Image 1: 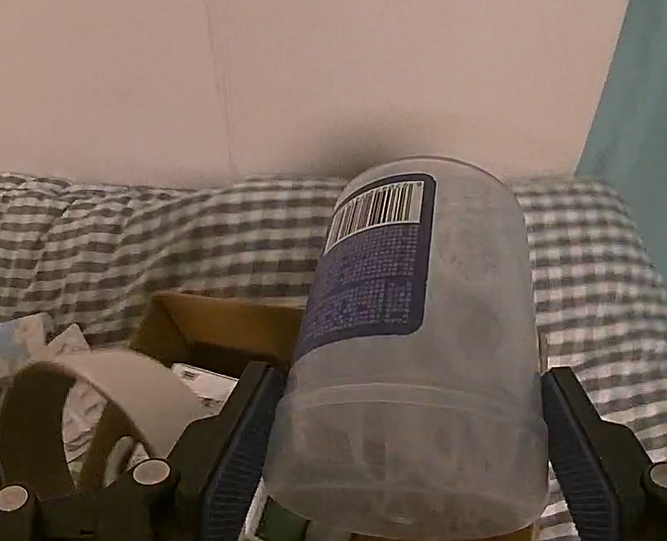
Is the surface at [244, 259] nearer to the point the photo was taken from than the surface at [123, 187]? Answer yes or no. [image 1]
yes
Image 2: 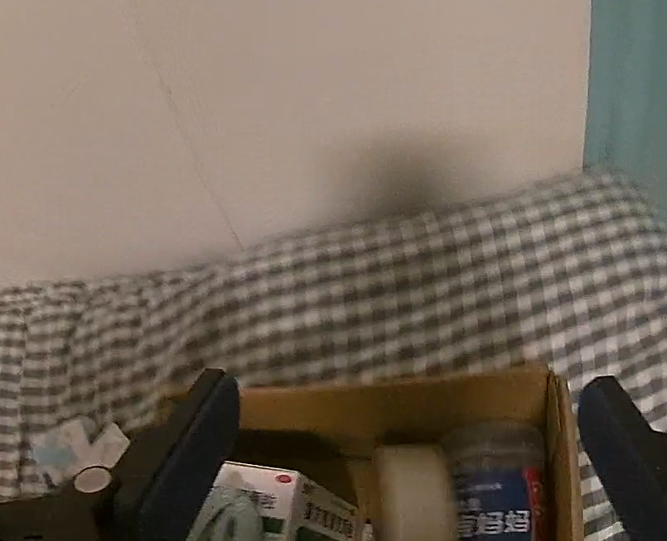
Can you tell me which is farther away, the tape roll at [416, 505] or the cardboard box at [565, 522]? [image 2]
tape roll
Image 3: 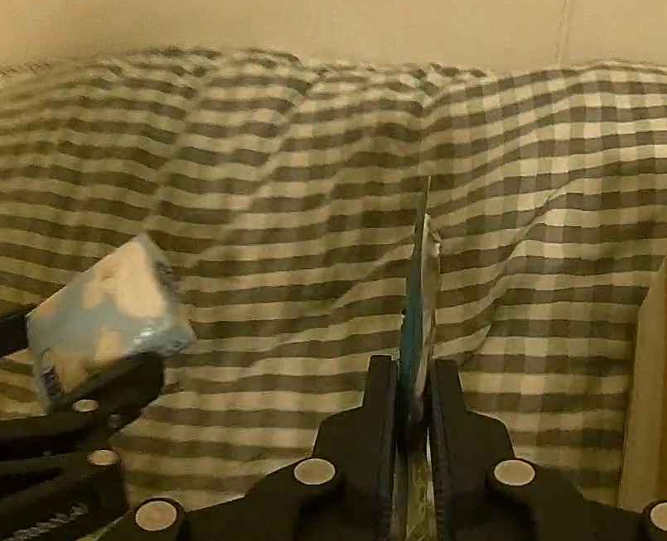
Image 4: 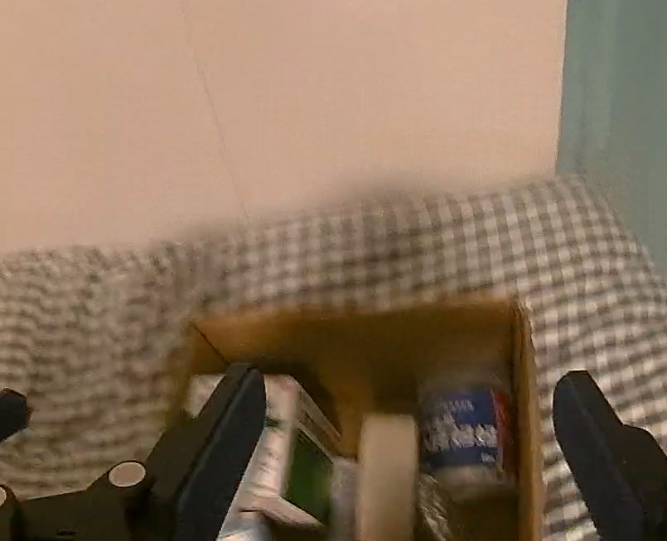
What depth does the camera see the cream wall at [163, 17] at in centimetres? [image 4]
38.0
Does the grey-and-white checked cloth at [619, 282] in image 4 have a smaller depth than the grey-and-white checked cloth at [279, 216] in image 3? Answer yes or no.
no
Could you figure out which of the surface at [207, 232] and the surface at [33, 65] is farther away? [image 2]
surface at [207, 232]
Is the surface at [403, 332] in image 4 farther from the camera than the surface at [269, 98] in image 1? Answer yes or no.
no
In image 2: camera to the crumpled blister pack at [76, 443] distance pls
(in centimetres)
38.5
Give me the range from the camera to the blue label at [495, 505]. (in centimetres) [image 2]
22.7
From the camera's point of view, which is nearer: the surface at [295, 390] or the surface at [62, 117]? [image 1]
surface at [295, 390]
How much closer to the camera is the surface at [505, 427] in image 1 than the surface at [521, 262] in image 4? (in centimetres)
31.0
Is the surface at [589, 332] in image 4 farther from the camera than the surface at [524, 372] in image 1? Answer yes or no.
yes
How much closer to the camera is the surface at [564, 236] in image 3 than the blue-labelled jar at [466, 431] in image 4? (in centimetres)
4.9
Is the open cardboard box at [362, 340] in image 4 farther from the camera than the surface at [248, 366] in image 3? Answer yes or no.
yes
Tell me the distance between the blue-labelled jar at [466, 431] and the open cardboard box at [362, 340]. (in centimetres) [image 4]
8.6
